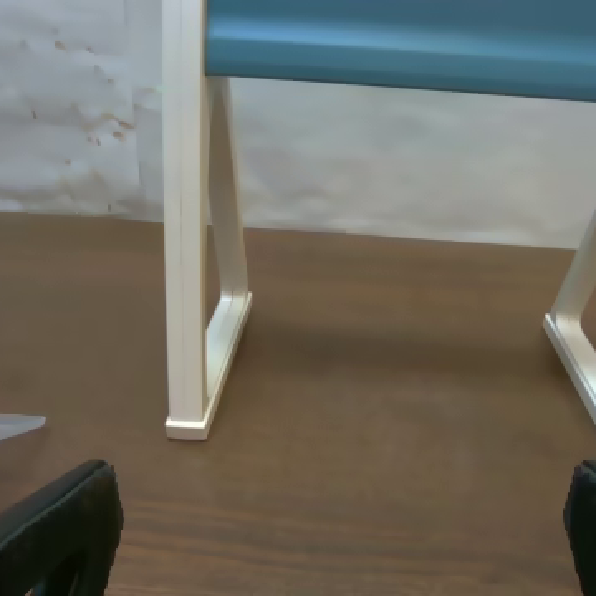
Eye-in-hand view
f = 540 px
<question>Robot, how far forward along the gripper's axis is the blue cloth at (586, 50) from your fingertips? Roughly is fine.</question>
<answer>Roughly 9in.</answer>
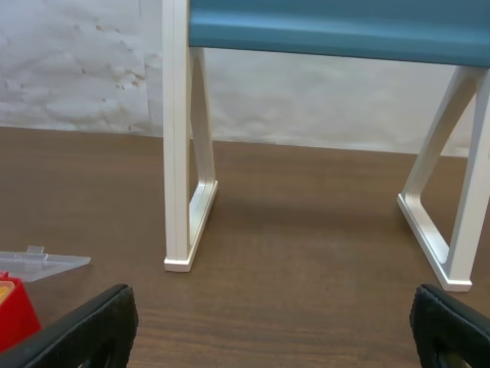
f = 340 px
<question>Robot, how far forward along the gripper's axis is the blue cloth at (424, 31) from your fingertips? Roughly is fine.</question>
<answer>Roughly 9in.</answer>
